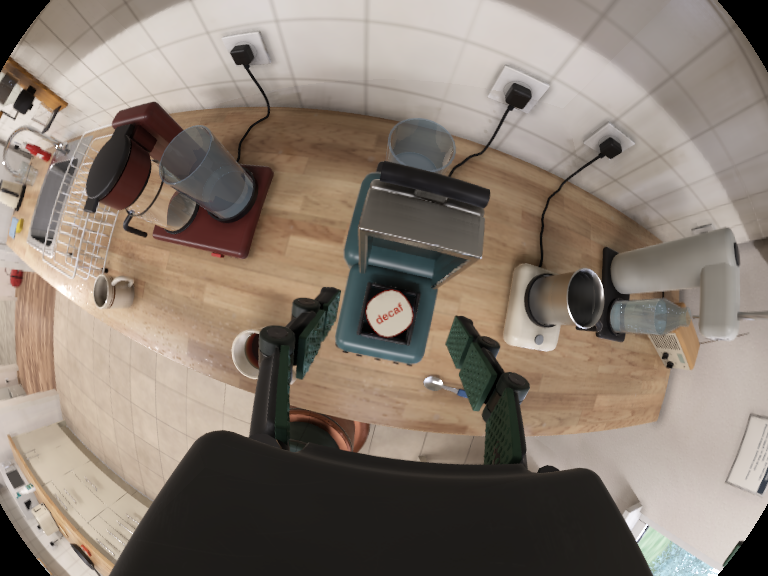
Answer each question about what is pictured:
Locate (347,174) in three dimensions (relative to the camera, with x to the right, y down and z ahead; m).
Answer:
(-0.072, -0.223, 0.486)

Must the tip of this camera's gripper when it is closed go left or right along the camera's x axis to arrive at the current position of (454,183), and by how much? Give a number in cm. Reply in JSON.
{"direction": "right", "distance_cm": 3.0}

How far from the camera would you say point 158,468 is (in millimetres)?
1187

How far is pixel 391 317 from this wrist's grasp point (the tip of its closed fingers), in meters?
0.077

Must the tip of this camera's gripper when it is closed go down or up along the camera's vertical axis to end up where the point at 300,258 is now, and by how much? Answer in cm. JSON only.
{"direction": "up", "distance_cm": 8.1}

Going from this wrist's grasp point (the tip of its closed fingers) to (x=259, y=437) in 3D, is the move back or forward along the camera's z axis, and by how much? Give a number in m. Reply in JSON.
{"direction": "back", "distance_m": 0.122}

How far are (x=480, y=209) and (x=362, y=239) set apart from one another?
0.073 metres

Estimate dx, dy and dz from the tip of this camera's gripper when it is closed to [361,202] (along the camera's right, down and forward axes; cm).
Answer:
(-3.2, -12.1, 11.4)

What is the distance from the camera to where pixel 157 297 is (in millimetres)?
444

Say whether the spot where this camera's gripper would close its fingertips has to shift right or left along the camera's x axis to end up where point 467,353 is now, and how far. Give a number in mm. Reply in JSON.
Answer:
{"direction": "right", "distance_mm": 41}

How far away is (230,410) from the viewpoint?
1284mm

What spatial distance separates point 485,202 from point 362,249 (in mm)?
82

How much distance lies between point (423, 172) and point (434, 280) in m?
0.115

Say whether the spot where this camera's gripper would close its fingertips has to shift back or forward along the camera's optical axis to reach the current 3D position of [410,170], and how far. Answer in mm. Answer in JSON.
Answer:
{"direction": "back", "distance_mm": 39}

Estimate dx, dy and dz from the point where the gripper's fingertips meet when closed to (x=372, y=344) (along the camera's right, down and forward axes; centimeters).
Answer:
(-1.9, 3.2, 10.0)

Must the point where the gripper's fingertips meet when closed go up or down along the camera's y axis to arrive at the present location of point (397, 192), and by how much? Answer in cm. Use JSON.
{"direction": "up", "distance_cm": 8.2}

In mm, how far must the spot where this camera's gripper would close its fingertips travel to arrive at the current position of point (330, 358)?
325

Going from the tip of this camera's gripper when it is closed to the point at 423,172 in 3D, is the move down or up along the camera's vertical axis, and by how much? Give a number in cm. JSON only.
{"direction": "up", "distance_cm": 8.7}

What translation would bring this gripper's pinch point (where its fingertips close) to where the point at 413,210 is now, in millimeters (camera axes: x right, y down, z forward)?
(9, -70, -24)

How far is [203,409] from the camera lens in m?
1.270
